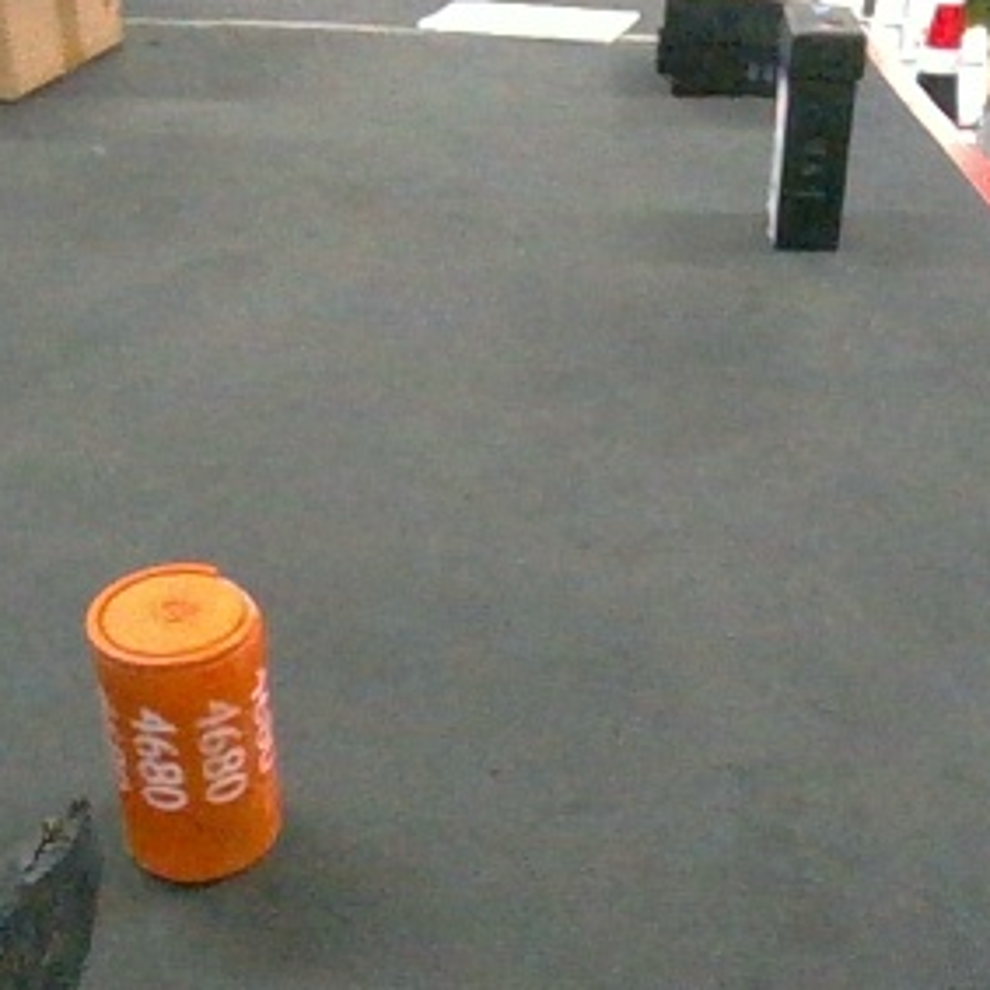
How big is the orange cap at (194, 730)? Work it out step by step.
Real span ≈ 9.2 cm
Edge pixels: (162, 564), (223, 880)
Span in the image = √((223 − 162)² + (880 − 564)²) = 322 px
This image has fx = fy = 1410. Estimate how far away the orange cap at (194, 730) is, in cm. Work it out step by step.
Depth = focal length × real span / span in the image = 1410 × 9.2 / 322 = 40.3 cm
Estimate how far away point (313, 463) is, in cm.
62.5
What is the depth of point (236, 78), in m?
1.262
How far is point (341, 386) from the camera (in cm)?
70.0
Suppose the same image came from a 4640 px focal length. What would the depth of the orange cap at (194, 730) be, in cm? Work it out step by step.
Depth = focal length × real span / span in the image = 4640 × 9.2 / 322 = 132.6 cm
